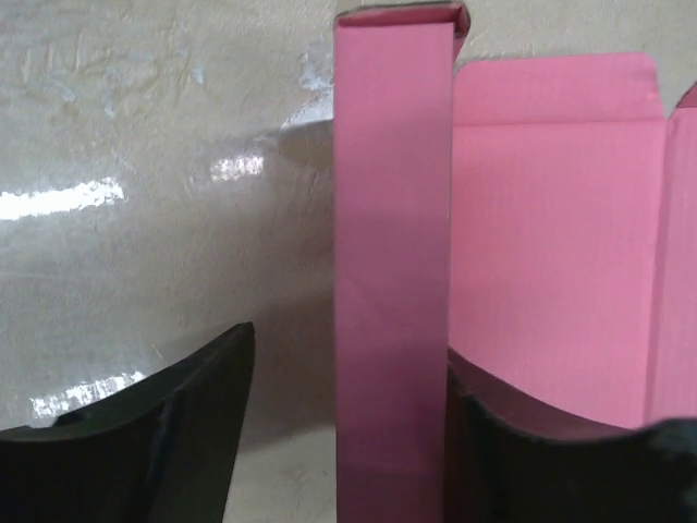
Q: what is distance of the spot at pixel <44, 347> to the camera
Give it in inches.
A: 5.3in
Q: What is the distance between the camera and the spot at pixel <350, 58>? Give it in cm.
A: 8.6cm
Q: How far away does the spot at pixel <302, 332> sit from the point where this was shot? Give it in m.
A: 0.161m
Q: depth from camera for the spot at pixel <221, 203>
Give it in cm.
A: 14.7cm
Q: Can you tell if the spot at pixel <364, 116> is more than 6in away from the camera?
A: no
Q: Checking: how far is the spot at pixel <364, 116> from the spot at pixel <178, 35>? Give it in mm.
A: 90mm
